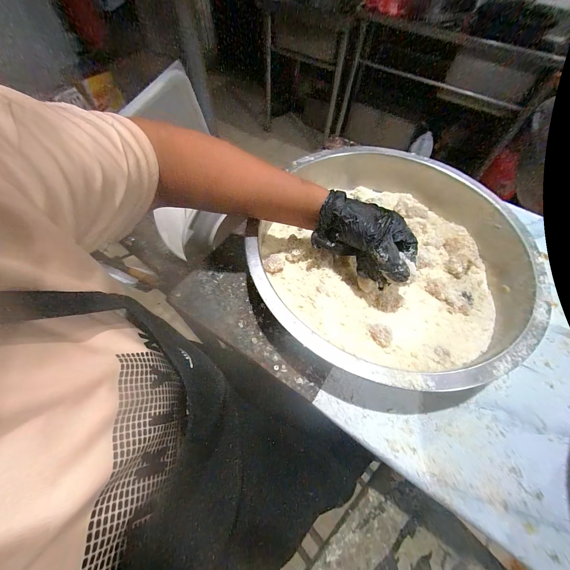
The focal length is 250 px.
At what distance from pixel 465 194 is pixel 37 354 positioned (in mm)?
537

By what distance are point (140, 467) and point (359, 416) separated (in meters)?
0.228

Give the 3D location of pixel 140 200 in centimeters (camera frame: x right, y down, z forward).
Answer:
(-13.6, -8.0, 23.7)

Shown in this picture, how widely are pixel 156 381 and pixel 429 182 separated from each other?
488 millimetres

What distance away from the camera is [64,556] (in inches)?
4.79

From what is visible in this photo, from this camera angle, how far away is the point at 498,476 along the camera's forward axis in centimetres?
27.5

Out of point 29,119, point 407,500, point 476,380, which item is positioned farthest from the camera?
point 407,500

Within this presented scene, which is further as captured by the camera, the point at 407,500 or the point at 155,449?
the point at 407,500

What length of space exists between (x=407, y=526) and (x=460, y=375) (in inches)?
11.21

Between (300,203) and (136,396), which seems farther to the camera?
(300,203)

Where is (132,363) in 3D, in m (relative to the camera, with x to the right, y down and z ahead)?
(-0.105, 0.054, 0.174)

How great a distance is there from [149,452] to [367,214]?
28.6 centimetres

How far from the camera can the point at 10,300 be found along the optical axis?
131 mm

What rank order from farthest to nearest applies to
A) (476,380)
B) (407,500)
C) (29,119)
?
(407,500), (476,380), (29,119)

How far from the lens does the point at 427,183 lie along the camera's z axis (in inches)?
17.14

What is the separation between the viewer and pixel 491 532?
251 mm

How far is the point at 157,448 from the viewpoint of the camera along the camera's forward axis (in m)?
0.175

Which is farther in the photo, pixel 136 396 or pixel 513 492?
pixel 513 492

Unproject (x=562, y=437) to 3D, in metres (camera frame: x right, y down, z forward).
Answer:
(0.322, 0.178, 0.293)

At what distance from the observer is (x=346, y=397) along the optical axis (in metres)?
0.307

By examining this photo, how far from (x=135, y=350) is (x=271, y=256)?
20.3 centimetres

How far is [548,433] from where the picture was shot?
0.295 meters

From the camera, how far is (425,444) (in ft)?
0.935
